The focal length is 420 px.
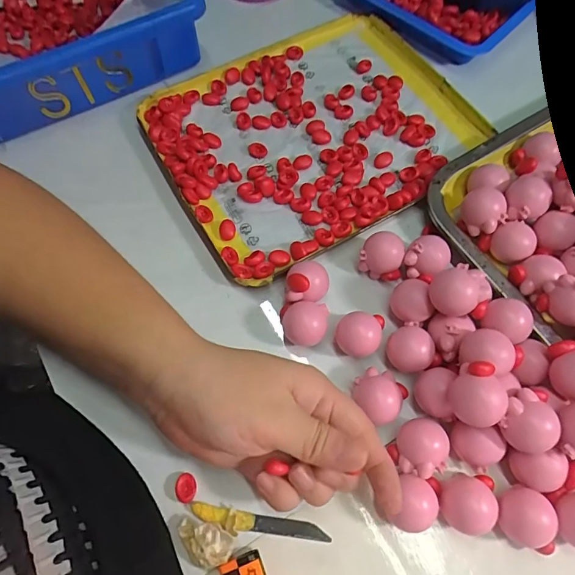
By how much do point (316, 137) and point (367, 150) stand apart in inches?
1.70

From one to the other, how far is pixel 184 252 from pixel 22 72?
19.0cm

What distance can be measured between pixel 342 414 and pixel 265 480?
2.12 inches

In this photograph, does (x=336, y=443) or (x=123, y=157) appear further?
(x=123, y=157)

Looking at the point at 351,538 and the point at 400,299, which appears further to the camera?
the point at 400,299

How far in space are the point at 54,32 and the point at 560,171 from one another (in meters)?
0.477

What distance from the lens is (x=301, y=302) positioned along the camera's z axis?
278 millimetres

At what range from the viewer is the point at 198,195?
32.7 centimetres

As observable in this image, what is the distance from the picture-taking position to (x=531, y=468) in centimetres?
24.4

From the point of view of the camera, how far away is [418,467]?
24.0 centimetres

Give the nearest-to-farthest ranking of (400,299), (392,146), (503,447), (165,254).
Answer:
(503,447) < (400,299) < (165,254) < (392,146)

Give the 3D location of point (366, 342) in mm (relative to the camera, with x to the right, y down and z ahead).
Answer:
(50, 35, 268)

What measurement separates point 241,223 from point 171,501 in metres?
0.193

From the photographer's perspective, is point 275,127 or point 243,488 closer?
point 243,488

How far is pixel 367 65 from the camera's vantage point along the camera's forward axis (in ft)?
1.260

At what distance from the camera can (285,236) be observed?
0.315 m

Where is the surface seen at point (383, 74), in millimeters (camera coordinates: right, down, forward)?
(86, -190, 378)

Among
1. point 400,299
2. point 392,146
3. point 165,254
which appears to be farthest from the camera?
point 392,146

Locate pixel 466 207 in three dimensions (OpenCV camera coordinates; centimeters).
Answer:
(12.8, -5.7, 30.2)

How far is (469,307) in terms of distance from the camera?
0.837ft

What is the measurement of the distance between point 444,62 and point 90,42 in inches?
11.84

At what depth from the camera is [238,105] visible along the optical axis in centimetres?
36.8

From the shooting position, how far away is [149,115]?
0.349 m
